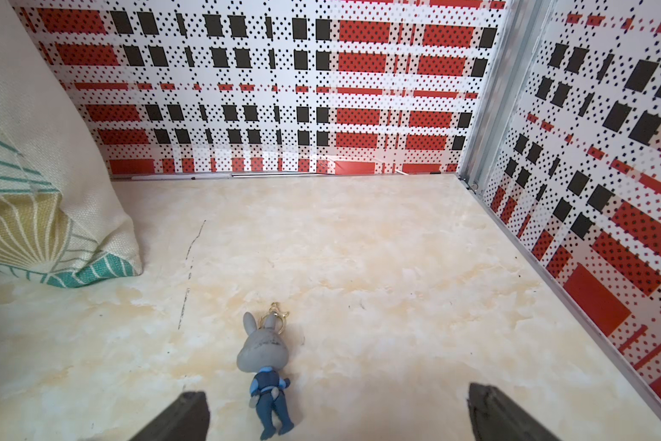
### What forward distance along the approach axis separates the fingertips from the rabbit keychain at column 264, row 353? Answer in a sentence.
That'd be 0.084 m.

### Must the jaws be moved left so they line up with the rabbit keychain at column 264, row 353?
yep

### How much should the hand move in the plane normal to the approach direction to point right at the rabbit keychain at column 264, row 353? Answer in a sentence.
Move 0.051 m left and 0.061 m down.

